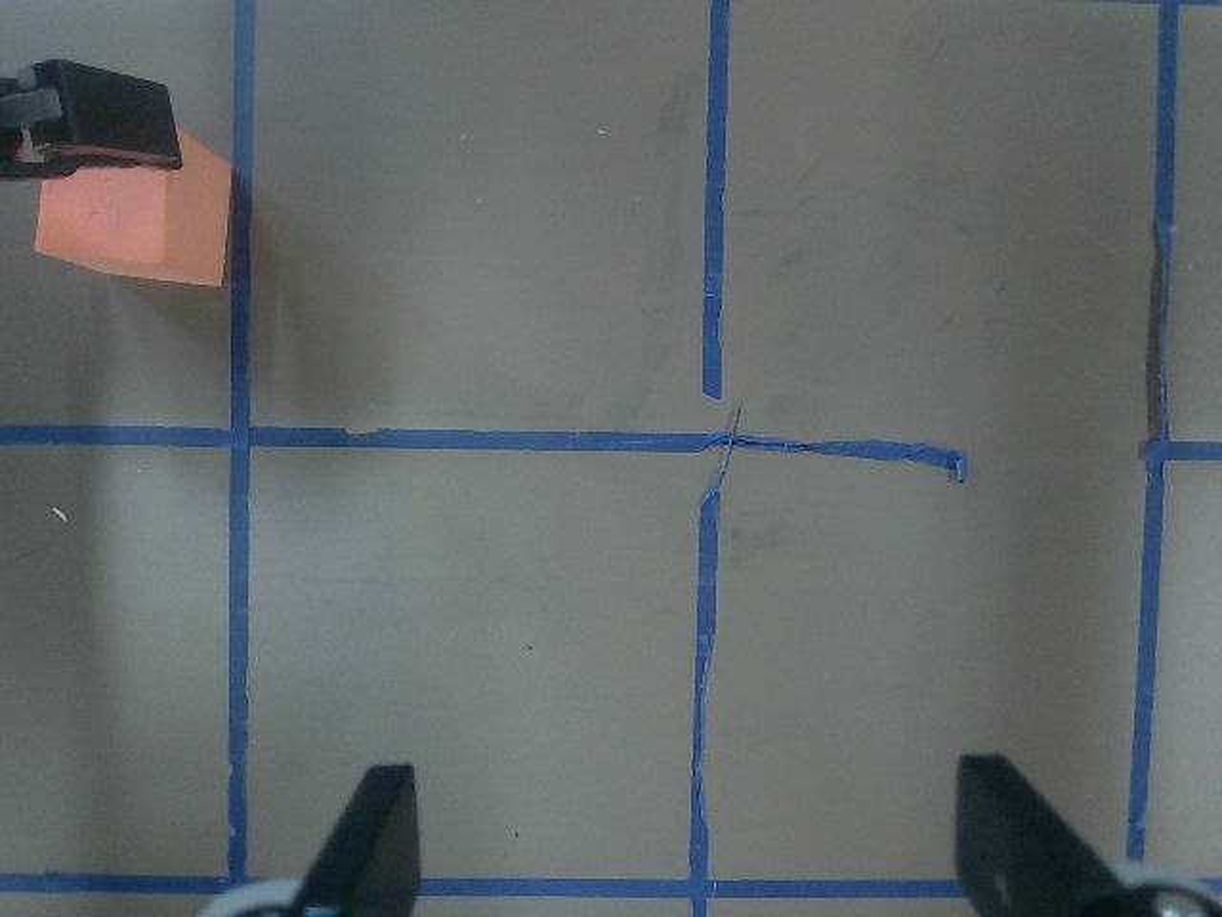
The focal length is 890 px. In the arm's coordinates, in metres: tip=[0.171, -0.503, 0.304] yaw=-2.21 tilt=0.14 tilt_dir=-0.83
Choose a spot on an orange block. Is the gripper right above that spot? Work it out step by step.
Orange block: at (155, 224)
Going straight down, the gripper lands at: (625, 582)
Offset right in the image ≈ -0.209 m
Offset up in the image ≈ 0.172 m
Image right, in the arm's axes = (cos(yaw), sin(yaw)) = (cos(-2.21), sin(-2.21)) = (-0.597, -0.803)
Image up, in the arm's axes = (-sin(yaw), cos(yaw)) = (0.803, -0.597)
Move = offset right × image right + offset up × image up = -0.209 × (-0.597, -0.803) + 0.172 × (0.803, -0.597) = (0.263, 0.065) m
New position = tip + move = (0.171, -0.503) + (0.263, 0.065) = (0.434, -0.438) m
Length of the move = √(0.263² + 0.065²) = 0.271 m
Lined up (within 0.02 m)? 0.271 ≥ 0.02, so no
